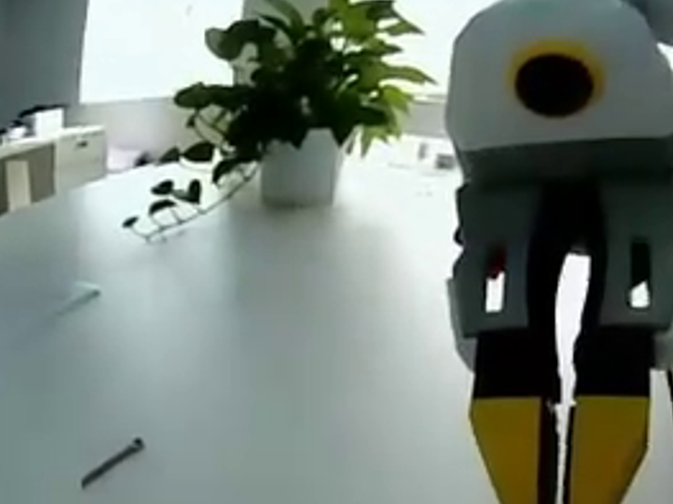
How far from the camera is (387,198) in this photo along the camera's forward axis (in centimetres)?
96.9

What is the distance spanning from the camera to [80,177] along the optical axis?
3077 mm

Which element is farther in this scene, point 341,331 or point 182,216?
point 182,216

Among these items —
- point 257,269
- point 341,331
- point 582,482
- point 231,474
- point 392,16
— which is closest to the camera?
point 582,482

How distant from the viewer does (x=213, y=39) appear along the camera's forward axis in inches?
33.74

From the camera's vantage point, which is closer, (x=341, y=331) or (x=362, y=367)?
(x=362, y=367)

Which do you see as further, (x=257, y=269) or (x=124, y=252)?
(x=124, y=252)

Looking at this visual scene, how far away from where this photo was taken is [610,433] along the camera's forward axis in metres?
0.12

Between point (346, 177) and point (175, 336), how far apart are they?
737 mm

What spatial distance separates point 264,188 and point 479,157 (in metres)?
0.75

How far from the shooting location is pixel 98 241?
74.3cm

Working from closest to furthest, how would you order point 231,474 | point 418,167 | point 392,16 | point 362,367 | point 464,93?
point 464,93, point 231,474, point 362,367, point 392,16, point 418,167

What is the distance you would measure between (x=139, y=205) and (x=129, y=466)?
2.309 ft

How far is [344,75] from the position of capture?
33.06 inches

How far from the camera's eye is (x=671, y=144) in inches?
5.88

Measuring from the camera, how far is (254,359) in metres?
0.42

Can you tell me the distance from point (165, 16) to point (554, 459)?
3861 mm

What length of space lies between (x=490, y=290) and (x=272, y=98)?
2.325ft

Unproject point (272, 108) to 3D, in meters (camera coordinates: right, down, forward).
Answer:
(-0.107, -0.217, 0.810)

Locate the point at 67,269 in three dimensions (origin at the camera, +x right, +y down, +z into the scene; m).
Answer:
(-0.350, 0.002, 0.638)

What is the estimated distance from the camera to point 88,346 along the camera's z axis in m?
0.45

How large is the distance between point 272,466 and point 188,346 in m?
0.17

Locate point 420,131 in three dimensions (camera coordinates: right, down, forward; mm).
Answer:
(382, -592, 2614)
